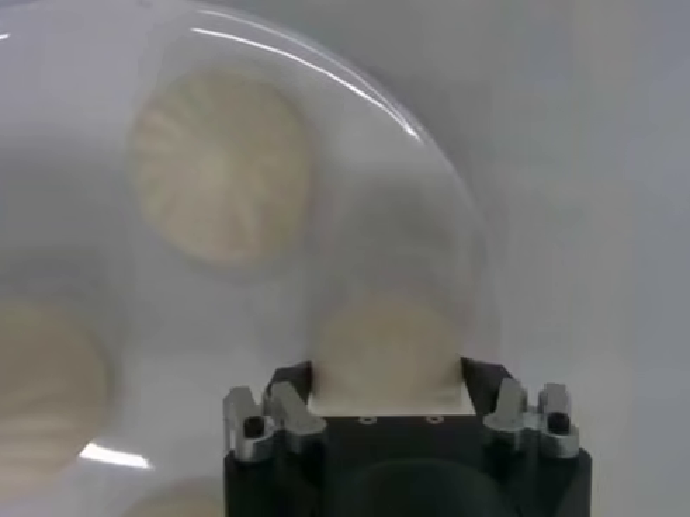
How far away does the point at (55, 427) sit from the point where this was shot?
[a] 9.6cm
[b] 2.1cm
[c] 4.5cm
[d] 20.4cm
[d] 20.4cm
Give the depth of the point at (193, 179) relative to the camera.
[a] 33.8cm
[b] 22.6cm
[c] 50.4cm
[d] 75.1cm
[b] 22.6cm
Is it the case that the point at (367, 451) lies farther from the camera than the point at (25, 169)?
[a] No
[b] Yes
[a] No
